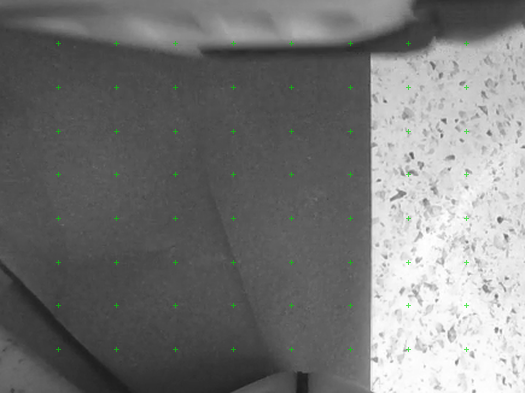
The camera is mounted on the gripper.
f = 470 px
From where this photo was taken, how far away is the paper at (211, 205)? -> Approximately 0.094 meters
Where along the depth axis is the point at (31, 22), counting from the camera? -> Approximately 0.068 meters
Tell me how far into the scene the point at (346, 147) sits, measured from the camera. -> Approximately 0.110 meters
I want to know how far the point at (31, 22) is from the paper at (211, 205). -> Approximately 0.043 meters
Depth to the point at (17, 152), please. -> Approximately 0.080 meters
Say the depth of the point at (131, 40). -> Approximately 0.077 meters
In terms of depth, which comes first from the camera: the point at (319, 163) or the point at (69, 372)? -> The point at (69, 372)
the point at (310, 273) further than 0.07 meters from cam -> Yes
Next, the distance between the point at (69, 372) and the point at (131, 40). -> Approximately 0.055 meters
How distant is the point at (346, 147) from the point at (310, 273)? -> Approximately 0.031 meters
